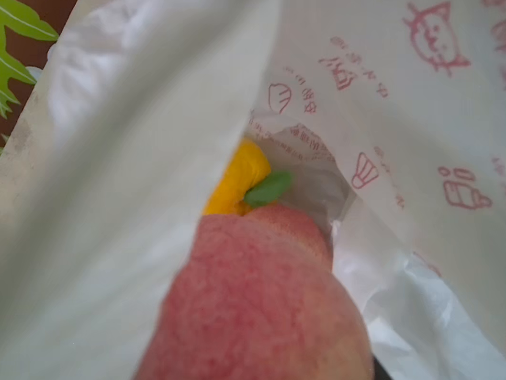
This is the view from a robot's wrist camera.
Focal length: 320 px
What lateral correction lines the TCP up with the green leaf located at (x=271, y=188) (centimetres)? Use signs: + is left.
-1.6
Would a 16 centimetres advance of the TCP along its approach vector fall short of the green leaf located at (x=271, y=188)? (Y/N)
N
